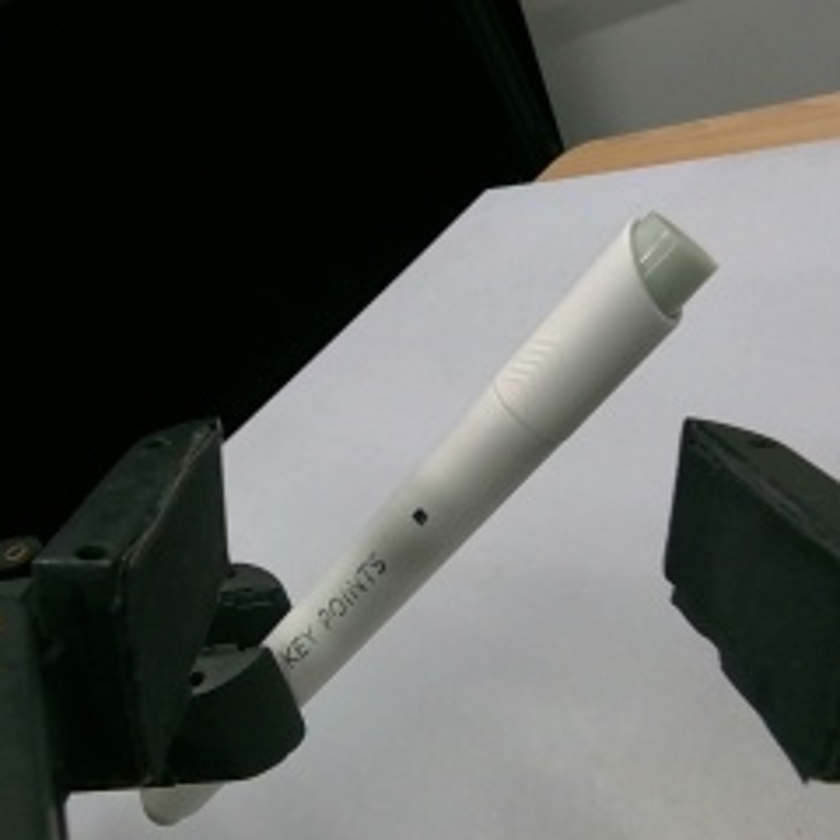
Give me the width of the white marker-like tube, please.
0.011 metres
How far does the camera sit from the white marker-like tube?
0.086 metres
